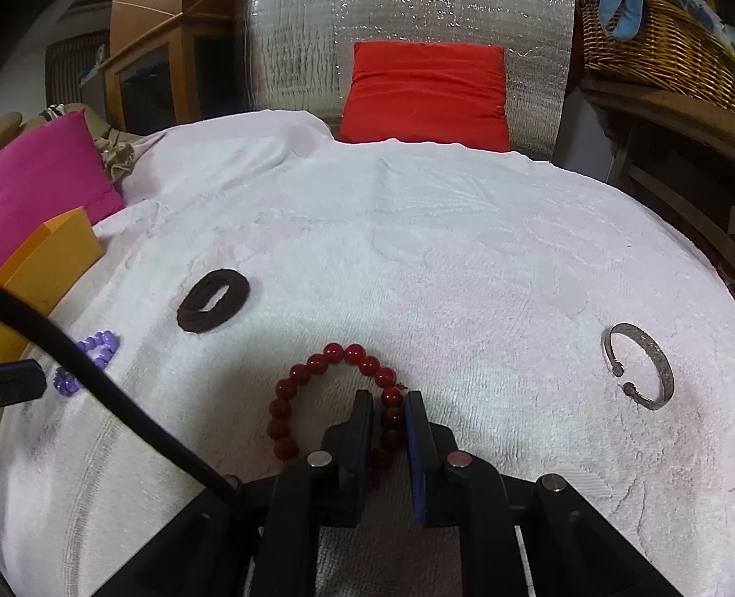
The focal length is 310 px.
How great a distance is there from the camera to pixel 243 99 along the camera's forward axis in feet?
2.740

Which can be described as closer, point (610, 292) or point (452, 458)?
point (452, 458)

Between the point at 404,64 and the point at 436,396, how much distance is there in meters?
0.823

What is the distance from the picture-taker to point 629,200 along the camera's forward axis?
14.71 inches

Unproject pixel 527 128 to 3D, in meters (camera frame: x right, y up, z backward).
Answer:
(0.461, 0.516, -0.721)

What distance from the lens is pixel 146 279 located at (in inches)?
8.04

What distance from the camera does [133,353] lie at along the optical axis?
5.78 inches

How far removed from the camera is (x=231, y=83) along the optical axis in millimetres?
777

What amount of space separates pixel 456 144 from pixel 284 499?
58.8 centimetres

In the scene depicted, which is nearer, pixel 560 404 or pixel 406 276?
pixel 560 404

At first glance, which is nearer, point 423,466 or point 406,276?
point 423,466

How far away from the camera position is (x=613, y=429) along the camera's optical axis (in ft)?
0.333

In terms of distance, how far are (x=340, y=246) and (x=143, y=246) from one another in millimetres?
209

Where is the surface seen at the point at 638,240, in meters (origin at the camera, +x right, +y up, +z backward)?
(0.312, 0.075, -0.251)

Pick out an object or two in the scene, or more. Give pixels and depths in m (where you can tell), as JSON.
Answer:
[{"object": "pink cushion", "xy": [35, 179]}, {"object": "wicker basket", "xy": [656, 54]}, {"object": "dark brown hair tie", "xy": [213, 302]}, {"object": "red cushion", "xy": [425, 94], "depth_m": 0.601}, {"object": "red bead bracelet", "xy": [330, 399]}, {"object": "silver cuff bangle", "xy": [646, 364]}]

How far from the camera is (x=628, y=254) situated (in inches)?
8.77

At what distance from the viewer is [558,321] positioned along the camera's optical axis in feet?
0.508

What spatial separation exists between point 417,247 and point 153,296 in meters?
0.194
